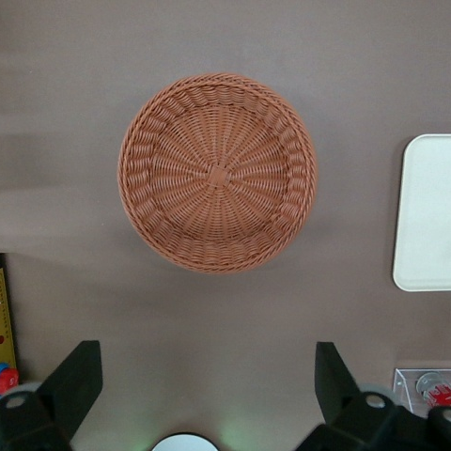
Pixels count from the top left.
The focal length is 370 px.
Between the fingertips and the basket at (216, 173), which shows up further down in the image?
In the image, the fingertips appear further down.
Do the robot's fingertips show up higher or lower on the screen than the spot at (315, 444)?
In the picture, the robot's fingertips appear higher than the spot at (315, 444).
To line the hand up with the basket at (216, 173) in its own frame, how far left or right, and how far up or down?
Move the gripper 0.020 metres left and 0.072 metres up.
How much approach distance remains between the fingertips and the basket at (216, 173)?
0.430 metres along the approach axis.
